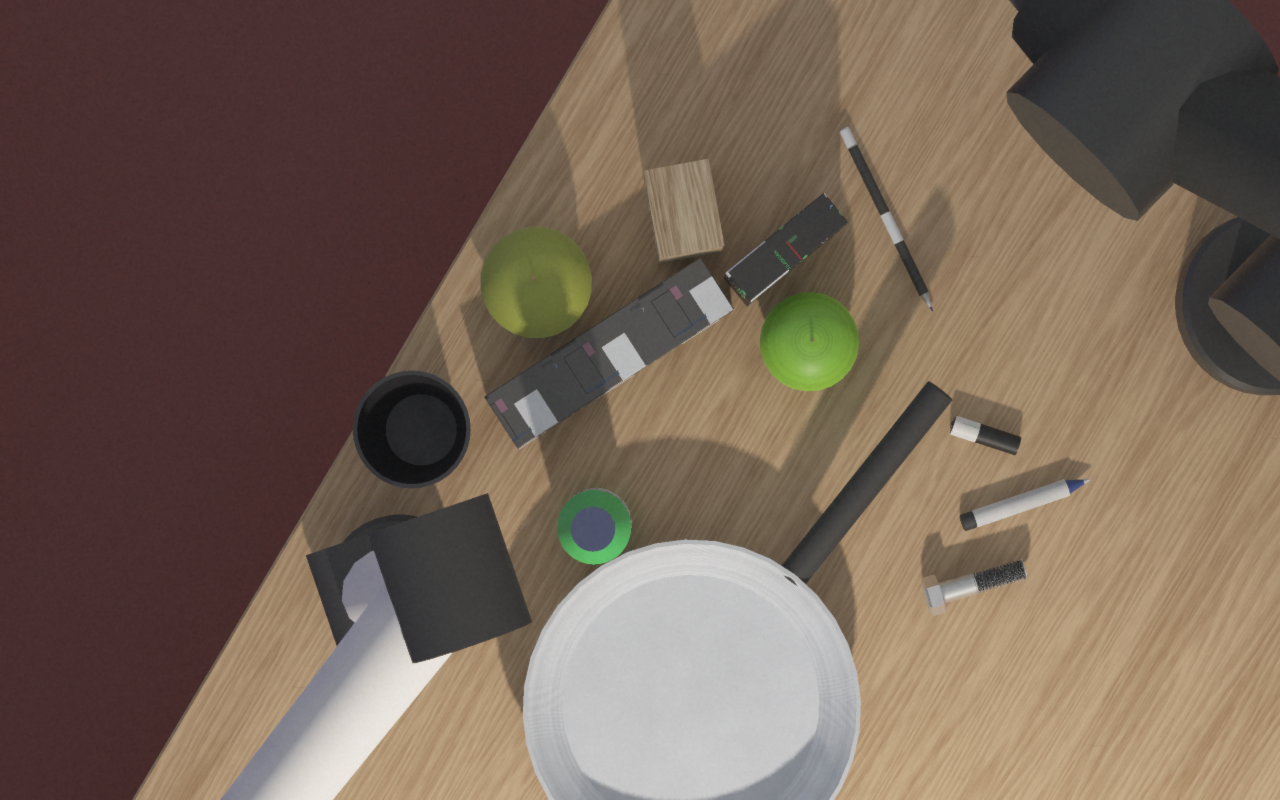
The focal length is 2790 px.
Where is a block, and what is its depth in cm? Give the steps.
Position in the image: (683, 210)
Opposite edges: (675, 165), (692, 256)
Size in pixels = sqrt((692 - 675)^2 + (256 - 165)^2) = 93 px
Real size ≈ 6.5 cm
Distance = focal length * real size / size in pixels = 2790 * 6.5 / 93 = 195.0 cm
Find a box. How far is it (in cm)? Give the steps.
Position in the image: (785, 249)
Opposite edges: (734, 291), (835, 208)
Size in pixels = sqrt((835 - 734)^2 + (291 - 208)^2) = 131 px
Real size ≈ 9.2 cm
Distance = focal length * real size / size in pixels = 2790 * 9.2 / 131 = 195.9 cm
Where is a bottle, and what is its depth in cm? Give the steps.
Position in the image: (594, 526)
Opposite edges: (594, 488), (594, 563)
Size in pixels = 563 - 488 = 75 px
Real size ≈ 5.1 cm
Distance = focal length * real size / size in pixels = 2790 * 5.1 / 75 = 189.7 cm
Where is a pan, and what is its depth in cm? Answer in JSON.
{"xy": [707, 664], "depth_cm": 201.9}
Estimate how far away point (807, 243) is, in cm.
195.5
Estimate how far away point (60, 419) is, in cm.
263.7
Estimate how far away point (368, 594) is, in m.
1.73
